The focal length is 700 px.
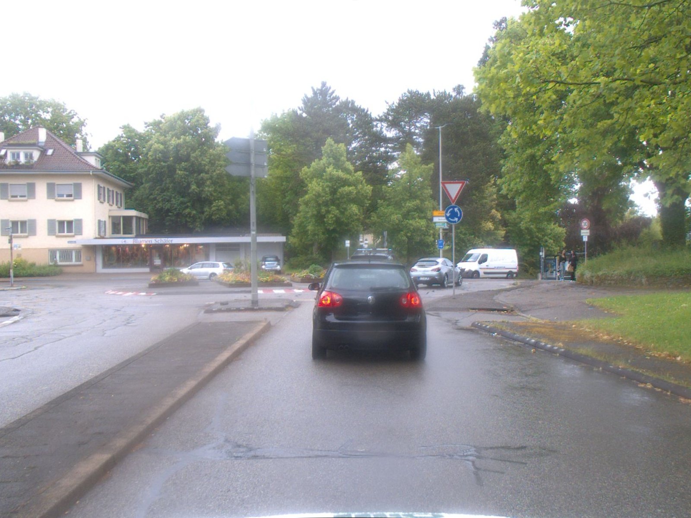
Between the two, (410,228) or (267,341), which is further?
(410,228)

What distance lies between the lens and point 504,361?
10.3m

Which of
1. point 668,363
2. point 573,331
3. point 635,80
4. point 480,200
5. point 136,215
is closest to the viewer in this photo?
point 668,363

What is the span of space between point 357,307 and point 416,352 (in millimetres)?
1342

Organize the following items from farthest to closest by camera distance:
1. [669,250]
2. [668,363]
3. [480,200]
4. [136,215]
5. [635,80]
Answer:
[136,215]
[480,200]
[669,250]
[635,80]
[668,363]

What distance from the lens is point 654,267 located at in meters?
25.3

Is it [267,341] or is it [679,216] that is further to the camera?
[679,216]

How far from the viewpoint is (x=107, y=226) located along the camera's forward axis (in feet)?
227

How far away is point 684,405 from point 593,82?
666 cm

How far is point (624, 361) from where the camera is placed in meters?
9.52

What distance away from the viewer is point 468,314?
18.3 meters

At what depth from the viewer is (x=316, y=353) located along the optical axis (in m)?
11.1

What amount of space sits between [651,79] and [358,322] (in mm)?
6787

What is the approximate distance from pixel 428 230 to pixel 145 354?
52.1 meters

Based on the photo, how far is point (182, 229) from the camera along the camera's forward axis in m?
79.4

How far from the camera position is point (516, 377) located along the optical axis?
8.97 metres

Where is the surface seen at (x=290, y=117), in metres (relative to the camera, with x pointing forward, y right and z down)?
(79.07, -6.18, -15.34)

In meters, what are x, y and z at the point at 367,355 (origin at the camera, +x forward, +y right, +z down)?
(10.64, 0.34, 1.41)

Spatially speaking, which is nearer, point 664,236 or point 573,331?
point 573,331

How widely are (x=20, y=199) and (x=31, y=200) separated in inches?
36.9

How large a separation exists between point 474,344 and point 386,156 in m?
61.8

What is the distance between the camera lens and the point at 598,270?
2929 cm

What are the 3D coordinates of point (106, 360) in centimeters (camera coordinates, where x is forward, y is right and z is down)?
(1056, -361, 146)
